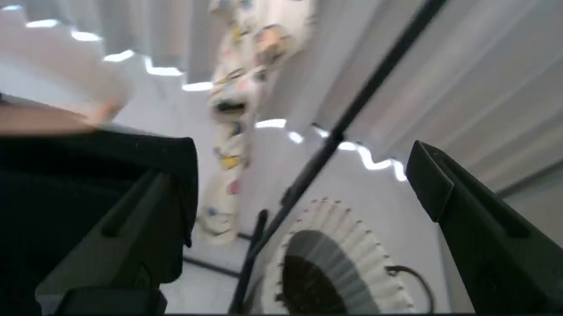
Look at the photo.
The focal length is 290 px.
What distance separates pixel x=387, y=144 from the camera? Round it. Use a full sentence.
The range from the camera to pixel x=387, y=144 is 4 ft.
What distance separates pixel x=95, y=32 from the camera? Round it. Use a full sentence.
The range from the camera to pixel x=95, y=32 is 4 ft.
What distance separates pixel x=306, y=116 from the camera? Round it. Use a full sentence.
The range from the camera to pixel x=306, y=116 is 4 ft.
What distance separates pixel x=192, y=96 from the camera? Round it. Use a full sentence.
The range from the camera to pixel x=192, y=96 is 4 ft.
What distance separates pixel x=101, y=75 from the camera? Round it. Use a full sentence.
The range from the camera to pixel x=101, y=75 is 4 ft.
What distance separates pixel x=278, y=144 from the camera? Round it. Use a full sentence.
The range from the camera to pixel x=278, y=144 is 4 ft.
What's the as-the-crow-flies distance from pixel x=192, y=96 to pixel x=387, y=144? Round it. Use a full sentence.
The actual distance between pixel x=192, y=96 and pixel x=387, y=144 is close to 3 ft.
